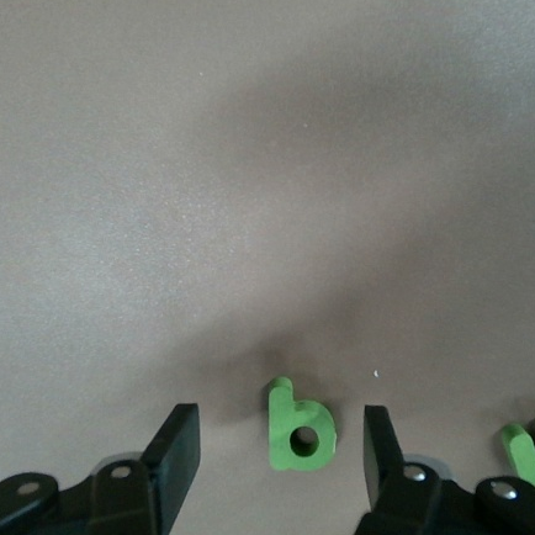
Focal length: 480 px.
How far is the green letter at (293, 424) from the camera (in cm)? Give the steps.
Actual size ≈ 2.3 cm
Endpoints: (269, 424), (333, 424)
Size in pixels = 333 − 269 = 64 px
Distance from the camera = focal length × actual size / size in pixels = 480 × 2.3 / 64 = 17.2 cm
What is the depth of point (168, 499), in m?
0.126
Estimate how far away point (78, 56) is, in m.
0.153
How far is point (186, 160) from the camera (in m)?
0.160
